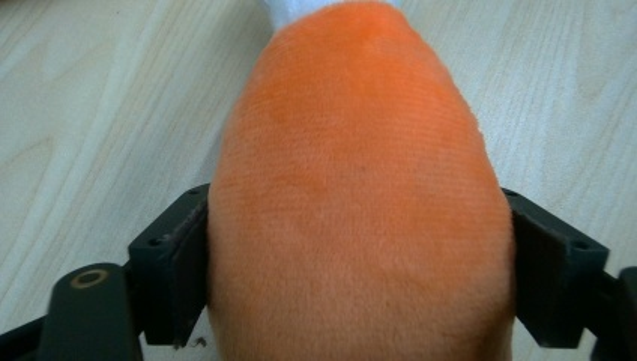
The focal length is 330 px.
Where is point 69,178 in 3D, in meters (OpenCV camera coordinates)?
(-0.087, -0.001, 0.113)

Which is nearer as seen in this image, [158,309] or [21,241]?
[158,309]

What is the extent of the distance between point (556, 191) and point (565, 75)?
0.044 meters

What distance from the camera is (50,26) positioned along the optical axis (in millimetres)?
122

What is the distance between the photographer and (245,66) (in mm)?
120

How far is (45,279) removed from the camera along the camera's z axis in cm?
10.8

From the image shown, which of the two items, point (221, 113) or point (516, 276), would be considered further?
point (221, 113)

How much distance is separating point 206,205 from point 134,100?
64 mm

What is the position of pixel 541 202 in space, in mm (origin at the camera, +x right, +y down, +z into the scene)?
(78, 8, 113)

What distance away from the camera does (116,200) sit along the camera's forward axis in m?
0.112

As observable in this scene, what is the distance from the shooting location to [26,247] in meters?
0.110

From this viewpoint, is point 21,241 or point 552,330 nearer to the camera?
point 552,330

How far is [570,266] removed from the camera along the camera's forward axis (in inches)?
2.52

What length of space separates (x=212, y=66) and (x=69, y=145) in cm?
5.8

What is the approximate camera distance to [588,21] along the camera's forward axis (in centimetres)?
12.4

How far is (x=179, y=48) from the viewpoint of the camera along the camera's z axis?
12.1cm
